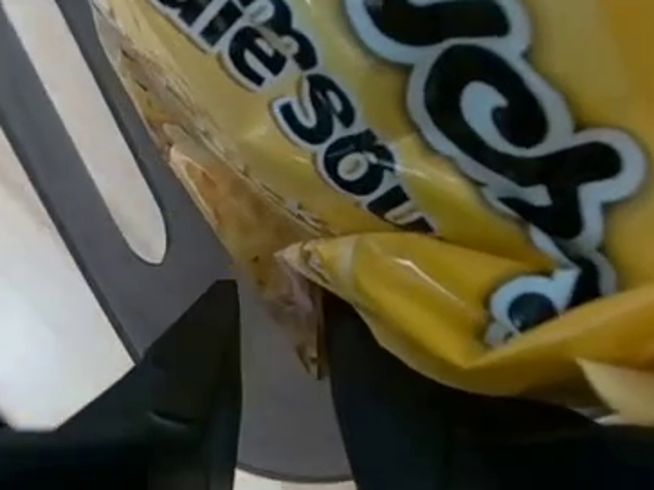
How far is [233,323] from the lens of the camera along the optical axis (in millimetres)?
88

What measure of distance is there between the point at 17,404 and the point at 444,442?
0.601ft

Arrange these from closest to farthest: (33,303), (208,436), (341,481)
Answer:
(208,436)
(33,303)
(341,481)

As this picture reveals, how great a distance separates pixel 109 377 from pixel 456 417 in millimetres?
156

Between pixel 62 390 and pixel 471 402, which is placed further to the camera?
pixel 62 390

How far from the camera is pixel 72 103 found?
155mm

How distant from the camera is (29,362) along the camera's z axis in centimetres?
19.0

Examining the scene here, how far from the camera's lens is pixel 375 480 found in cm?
8.5

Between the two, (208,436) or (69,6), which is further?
(69,6)

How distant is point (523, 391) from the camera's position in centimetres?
6.6

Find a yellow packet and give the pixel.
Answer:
(526, 125)

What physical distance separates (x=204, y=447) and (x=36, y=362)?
0.514ft

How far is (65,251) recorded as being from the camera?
0.569 feet

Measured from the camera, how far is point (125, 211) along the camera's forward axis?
6.61 inches

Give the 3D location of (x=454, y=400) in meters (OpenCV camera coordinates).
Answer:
(0.014, 0.017, 0.068)

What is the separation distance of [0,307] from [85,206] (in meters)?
0.050

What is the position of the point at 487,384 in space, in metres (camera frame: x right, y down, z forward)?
(0.017, 0.015, 0.066)

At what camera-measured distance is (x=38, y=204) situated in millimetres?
167
